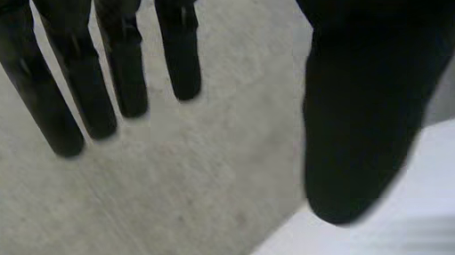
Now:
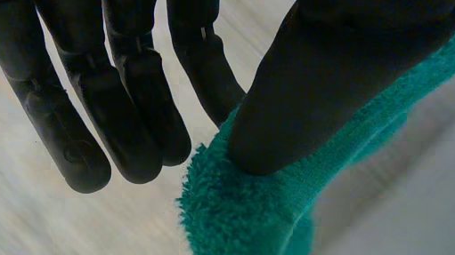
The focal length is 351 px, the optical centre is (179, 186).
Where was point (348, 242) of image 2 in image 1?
out of view
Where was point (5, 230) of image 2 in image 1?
out of view
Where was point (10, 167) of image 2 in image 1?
out of view
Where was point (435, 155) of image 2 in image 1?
out of view
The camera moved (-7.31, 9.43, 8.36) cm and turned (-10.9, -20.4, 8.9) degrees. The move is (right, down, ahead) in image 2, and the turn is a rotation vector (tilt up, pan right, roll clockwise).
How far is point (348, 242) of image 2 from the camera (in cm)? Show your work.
Same point in image 1: out of view, so can't triangulate
Estimated depth ≈ 54.5 cm
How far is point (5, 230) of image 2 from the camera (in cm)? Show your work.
Same point in image 1: out of view, so can't triangulate
Estimated depth ≈ 56.2 cm
